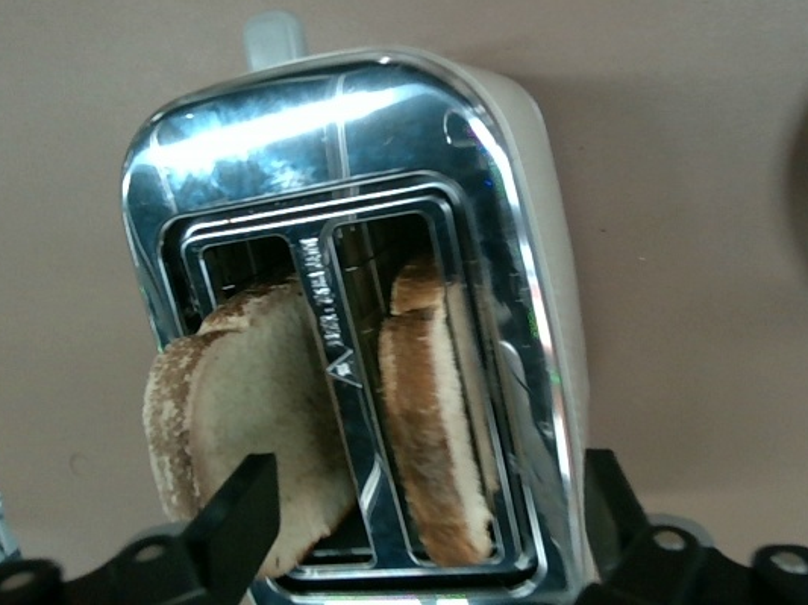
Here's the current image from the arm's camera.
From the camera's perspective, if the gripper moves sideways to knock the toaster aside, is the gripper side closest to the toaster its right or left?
left

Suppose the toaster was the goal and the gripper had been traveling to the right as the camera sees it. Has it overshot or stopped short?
overshot

